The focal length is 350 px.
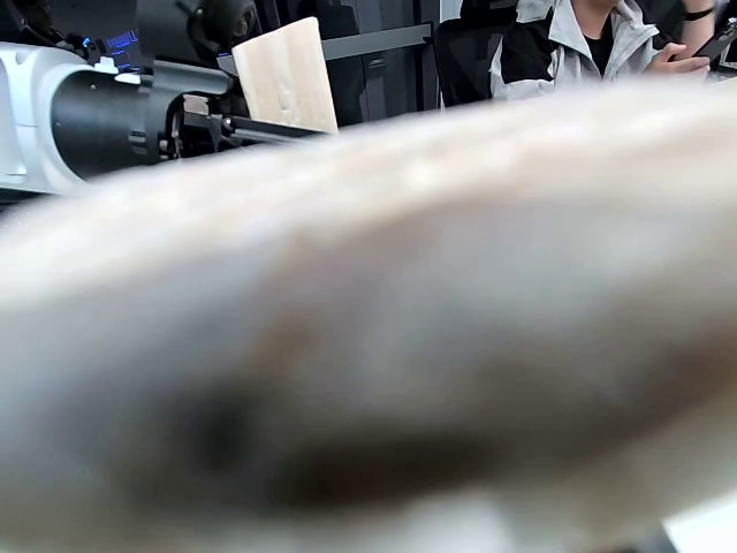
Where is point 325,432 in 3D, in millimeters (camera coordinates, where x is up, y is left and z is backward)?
(-24, 7, -61)

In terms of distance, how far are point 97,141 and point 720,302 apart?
8.30 inches

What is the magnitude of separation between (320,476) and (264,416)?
14 millimetres

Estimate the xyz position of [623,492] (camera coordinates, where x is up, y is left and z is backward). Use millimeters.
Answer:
(-33, -43, -58)

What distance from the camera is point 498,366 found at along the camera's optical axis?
5.7 cm

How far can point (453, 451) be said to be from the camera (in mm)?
60

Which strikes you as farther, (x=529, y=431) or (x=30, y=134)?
(x=30, y=134)

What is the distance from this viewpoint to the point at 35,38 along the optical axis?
0.560 feet

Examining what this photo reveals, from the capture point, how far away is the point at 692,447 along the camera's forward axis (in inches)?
2.15

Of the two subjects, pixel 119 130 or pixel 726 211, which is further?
pixel 119 130

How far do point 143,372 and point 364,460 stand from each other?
0.041 m

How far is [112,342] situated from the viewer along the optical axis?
0.064 m

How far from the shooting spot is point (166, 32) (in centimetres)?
15.0

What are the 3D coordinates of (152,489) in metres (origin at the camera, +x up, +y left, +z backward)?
(-0.031, 0.035, -0.056)

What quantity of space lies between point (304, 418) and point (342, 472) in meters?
0.012

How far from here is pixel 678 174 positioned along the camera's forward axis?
6.7 centimetres

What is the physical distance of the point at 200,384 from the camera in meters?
0.061

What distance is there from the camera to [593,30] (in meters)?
0.854

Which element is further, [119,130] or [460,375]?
[119,130]

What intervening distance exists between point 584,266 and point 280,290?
0.055 metres
